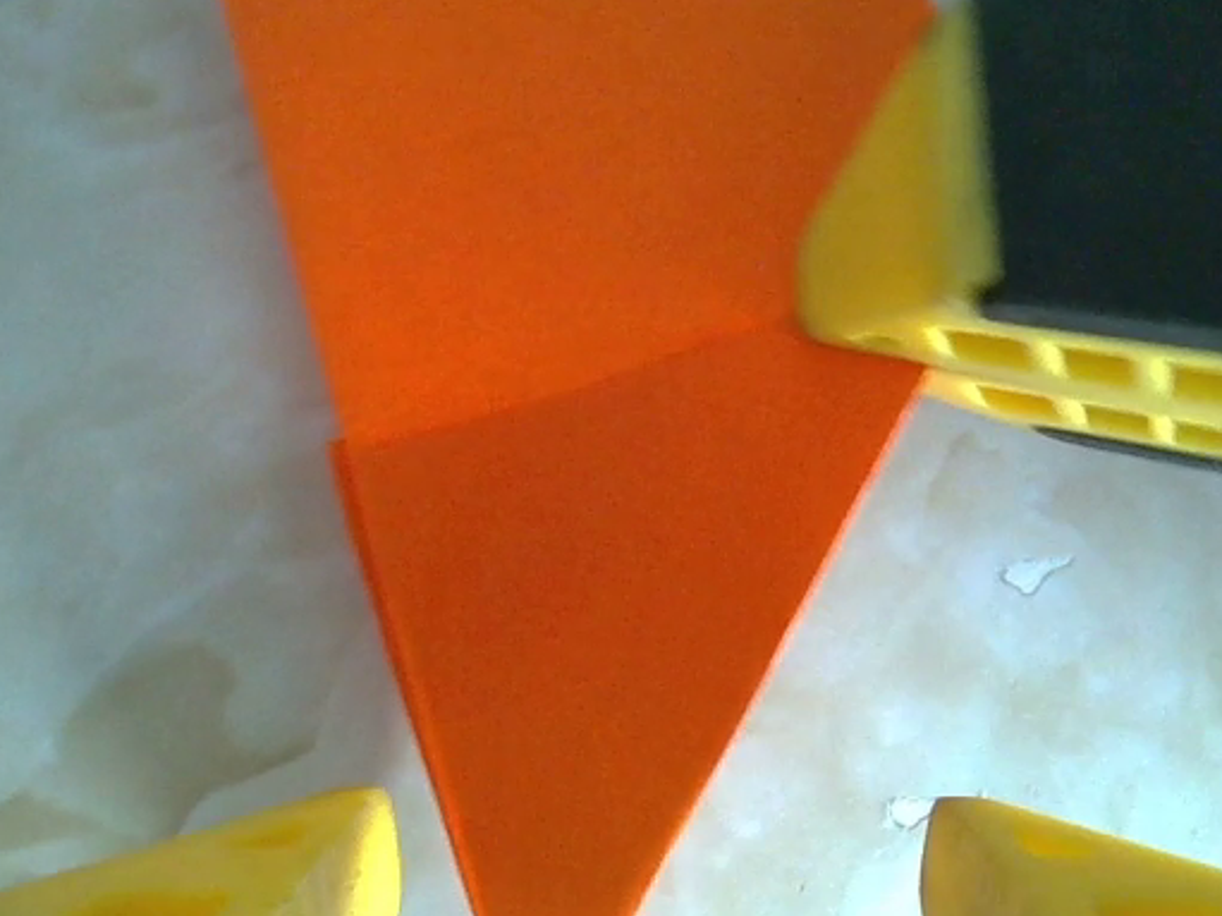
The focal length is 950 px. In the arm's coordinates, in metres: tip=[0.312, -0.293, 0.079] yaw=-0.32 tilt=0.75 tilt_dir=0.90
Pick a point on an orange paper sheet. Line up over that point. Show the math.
Orange paper sheet: at (575, 228)
Where the gripper would land: (616, 825)
Error right in the image: about -0.004 m
Error up in the image: about 0.083 m
Image right, in the arm's axes = (cos(yaw), sin(yaw)) = (cos(-0.32), sin(-0.32)) = (0.949, -0.315)
Image up, in the arm's axes = (-sin(yaw), cos(yaw)) = (0.315, 0.949)
Move = error right * image right + error up * image up = -0.004 * (0.949, -0.315) + 0.083 * (0.315, 0.949) = (0.022, 0.080) m
Goal = tip + move = (0.312, -0.293) + (0.022, 0.080) = (0.334, -0.213) m
Distance to move = sqrt(0.022^2 + 0.080^2) = 0.083 m
Lined up already (within 0.02 m)? 0.083 >= 0.02, so no
